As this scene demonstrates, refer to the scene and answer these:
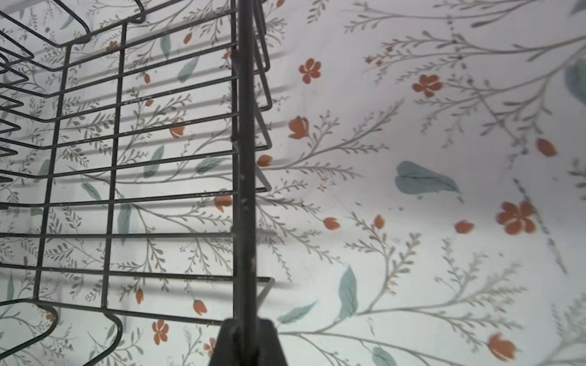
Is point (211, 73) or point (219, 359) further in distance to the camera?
point (211, 73)

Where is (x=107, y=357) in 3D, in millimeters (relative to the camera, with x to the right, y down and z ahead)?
(-153, 134, 225)

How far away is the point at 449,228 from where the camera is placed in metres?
0.178

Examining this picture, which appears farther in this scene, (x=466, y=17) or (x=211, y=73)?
(x=211, y=73)

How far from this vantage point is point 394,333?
0.584 feet

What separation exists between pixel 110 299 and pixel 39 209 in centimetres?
13.4

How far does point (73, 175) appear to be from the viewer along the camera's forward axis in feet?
0.862

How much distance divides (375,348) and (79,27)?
1.298 ft

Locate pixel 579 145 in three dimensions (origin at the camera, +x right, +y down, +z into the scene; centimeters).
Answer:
(14.0, -1.8, 17.0)

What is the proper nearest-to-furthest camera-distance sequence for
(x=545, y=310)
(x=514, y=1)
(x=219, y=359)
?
1. (x=219, y=359)
2. (x=545, y=310)
3. (x=514, y=1)

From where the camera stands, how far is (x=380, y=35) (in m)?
0.203

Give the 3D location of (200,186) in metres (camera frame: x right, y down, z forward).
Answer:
(-0.074, 0.002, 0.223)

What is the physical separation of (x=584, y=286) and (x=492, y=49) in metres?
0.121

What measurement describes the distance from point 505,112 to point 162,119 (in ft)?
0.784

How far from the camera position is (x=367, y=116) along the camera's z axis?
0.198m

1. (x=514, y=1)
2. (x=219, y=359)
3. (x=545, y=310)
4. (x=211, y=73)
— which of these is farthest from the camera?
(x=211, y=73)

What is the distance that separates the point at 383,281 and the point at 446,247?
0.038 meters

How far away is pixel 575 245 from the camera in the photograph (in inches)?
6.49

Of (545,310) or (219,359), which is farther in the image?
(545,310)

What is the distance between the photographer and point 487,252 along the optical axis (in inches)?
6.80

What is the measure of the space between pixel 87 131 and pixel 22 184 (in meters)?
0.106

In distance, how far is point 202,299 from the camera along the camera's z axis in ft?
0.689

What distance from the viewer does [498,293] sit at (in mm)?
170
